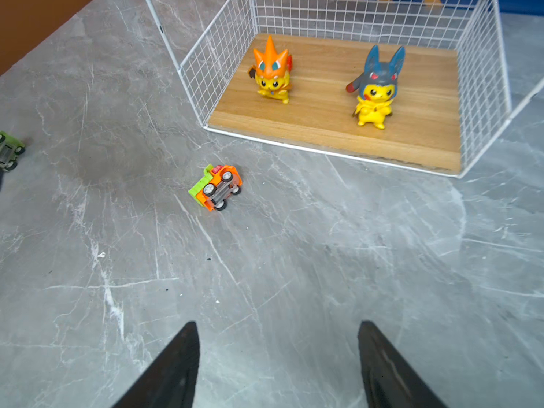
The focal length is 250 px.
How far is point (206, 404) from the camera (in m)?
0.191
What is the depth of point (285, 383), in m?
0.192
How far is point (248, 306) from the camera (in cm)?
22.0
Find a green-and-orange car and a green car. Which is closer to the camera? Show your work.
Green-and-orange car: at (219, 184), depth ≈ 25.2 cm
Green car: at (4, 147), depth ≈ 32.1 cm
Comparison: 25.2 < 32.1
Closer to the camera: green-and-orange car
